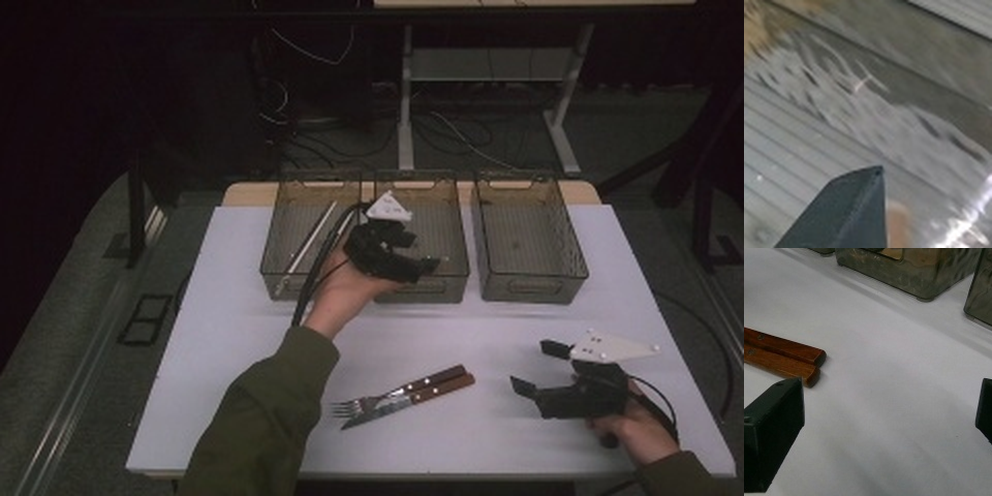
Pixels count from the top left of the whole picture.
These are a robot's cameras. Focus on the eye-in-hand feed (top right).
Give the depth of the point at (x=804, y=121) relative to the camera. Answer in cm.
30.7 cm.

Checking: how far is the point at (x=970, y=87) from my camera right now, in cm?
25.0 cm.

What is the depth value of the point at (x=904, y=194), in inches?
10.3 in.

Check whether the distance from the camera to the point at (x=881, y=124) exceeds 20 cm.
Yep.

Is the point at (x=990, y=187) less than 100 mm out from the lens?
Nope.

